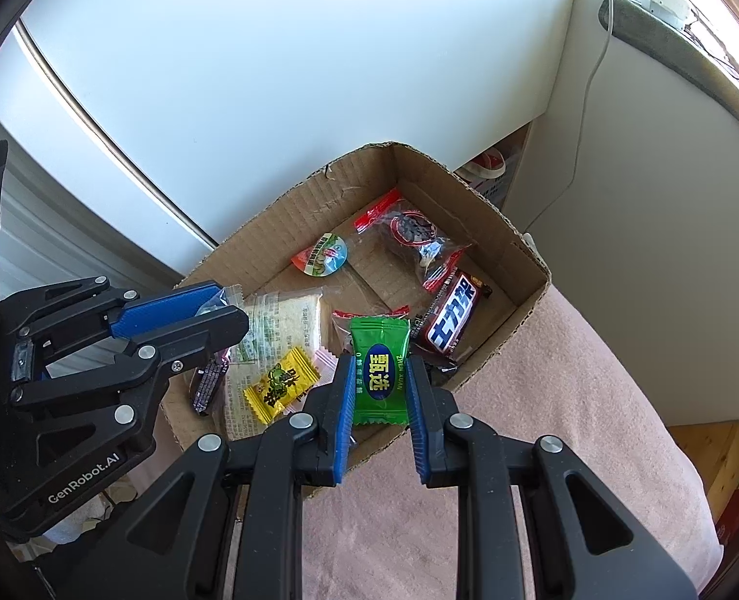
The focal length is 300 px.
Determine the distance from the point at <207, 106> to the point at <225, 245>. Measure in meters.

Around 0.105m

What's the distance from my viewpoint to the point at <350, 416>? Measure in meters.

Around 0.095m

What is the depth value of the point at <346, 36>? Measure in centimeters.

Around 16.5cm

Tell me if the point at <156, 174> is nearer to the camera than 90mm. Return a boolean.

False

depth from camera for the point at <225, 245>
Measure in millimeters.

Around 205mm

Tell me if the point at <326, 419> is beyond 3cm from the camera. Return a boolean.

True

